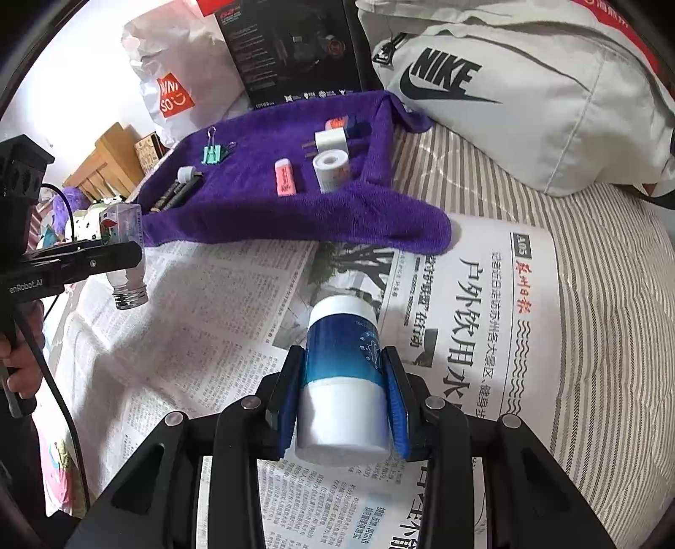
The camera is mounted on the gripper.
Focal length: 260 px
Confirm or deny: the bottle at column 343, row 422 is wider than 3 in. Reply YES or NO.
NO.
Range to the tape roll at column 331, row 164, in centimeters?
About 18.1 cm.
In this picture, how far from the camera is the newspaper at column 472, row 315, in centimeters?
About 13.6 cm.
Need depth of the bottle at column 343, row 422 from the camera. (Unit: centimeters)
About 7.9 cm.
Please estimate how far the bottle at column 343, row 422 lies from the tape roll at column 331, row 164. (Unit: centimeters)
About 17.2 cm.
